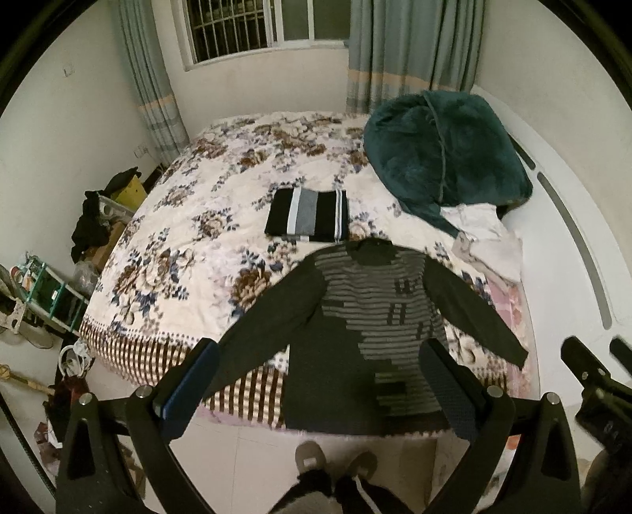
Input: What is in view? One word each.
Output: bed, sweater, curtains, window, blanket, shoes, floor, wall
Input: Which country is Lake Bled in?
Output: Slovenia
Input: What's the distance from my viewpoint to the bed at (x=189, y=245) in inches?
Output: 33.0
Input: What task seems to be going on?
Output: folding clothes
Input: Compute the depth of pixel (x=119, y=345) in camera coordinates. Measure in inches.
Output: 24.0
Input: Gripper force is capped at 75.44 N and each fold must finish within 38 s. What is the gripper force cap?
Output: 75.44 N
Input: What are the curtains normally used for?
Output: covering the window
